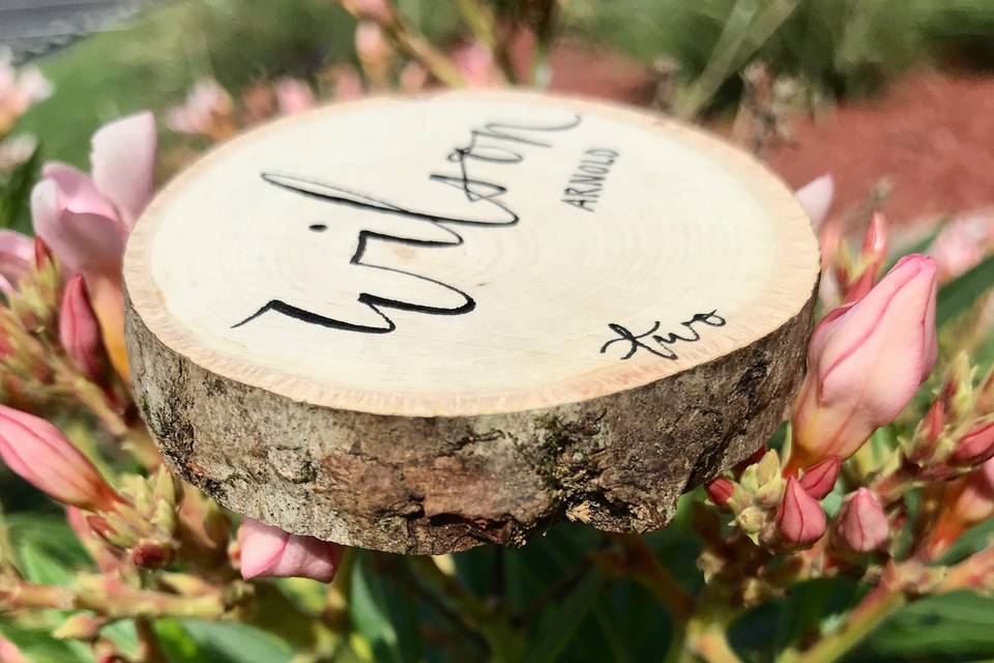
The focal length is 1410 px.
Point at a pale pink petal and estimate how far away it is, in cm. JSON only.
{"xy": [125, 163], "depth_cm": 19.7}
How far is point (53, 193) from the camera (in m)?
0.189
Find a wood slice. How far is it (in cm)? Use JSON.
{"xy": [466, 319], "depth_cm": 17.3}
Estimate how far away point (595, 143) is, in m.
0.216
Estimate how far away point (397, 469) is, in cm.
16.0
